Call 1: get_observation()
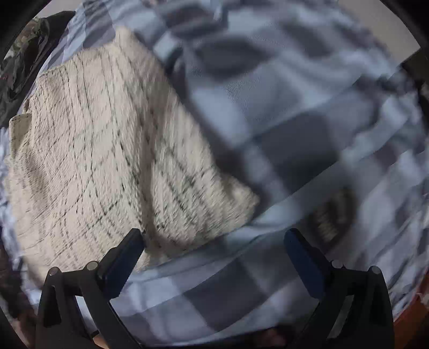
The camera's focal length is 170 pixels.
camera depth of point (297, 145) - 10 centimetres.
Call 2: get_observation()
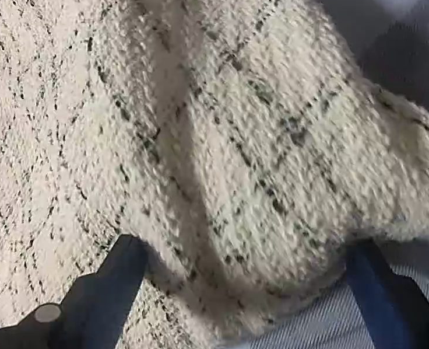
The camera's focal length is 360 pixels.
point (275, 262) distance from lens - 9 centimetres.
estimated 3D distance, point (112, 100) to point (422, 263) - 10 centimetres.
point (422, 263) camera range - 8 centimetres.
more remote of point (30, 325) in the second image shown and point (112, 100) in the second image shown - Point (112, 100) in the second image shown.
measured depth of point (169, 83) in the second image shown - 10 centimetres.
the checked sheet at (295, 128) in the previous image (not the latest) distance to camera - 10 centimetres.
